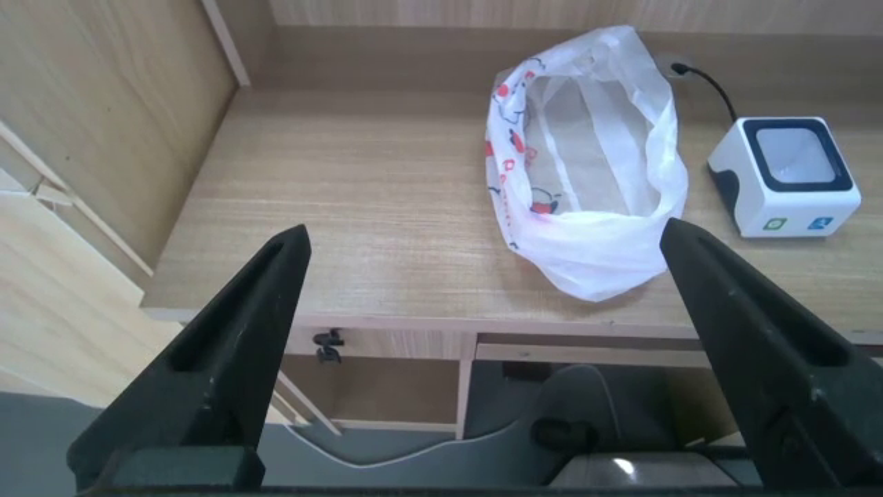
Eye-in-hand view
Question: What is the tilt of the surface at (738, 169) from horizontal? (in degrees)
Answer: 89°

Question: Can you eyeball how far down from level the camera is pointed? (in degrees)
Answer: 56°

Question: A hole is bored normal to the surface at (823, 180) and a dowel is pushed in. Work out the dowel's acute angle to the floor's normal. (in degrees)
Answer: 2°

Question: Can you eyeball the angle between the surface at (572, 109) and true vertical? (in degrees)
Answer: 86°

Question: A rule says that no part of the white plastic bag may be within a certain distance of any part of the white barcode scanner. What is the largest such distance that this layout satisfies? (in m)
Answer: 0.040 m

